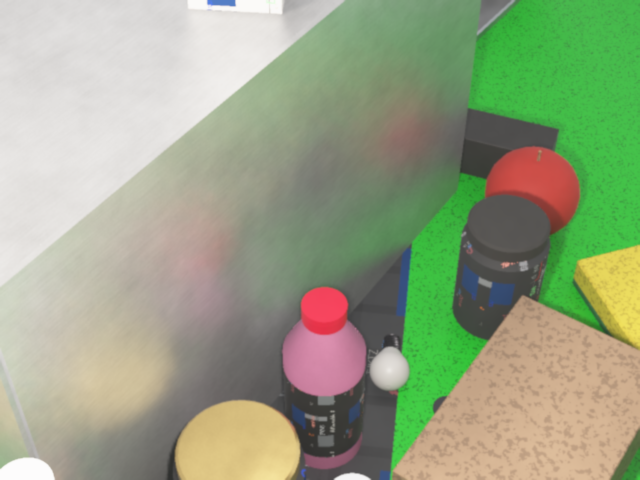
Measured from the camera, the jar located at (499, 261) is 78.2 cm away.
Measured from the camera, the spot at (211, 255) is 63.0 cm away.
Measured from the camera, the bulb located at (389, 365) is 79.7 cm away.
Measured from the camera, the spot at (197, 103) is 56.9 cm away.
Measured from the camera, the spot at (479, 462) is 68.3 cm away.
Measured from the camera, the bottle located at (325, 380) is 69.1 cm away.
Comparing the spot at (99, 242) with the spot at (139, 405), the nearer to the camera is the spot at (99, 242).
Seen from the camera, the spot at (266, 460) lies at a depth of 64.2 cm.
